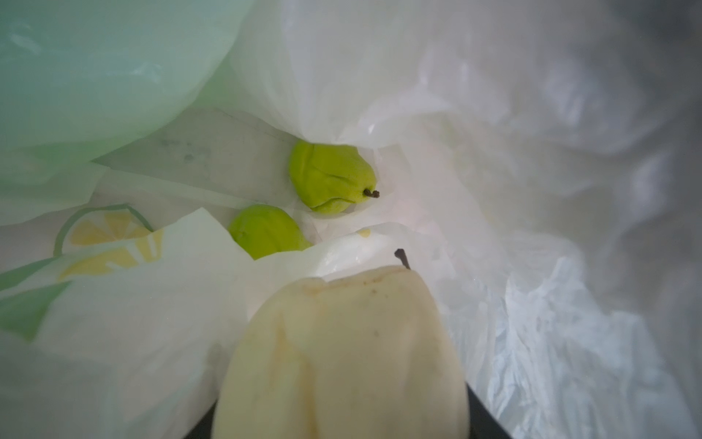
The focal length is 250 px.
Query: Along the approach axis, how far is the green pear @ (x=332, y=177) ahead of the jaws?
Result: approximately 137 millimeters
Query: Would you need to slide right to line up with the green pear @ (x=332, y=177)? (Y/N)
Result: N
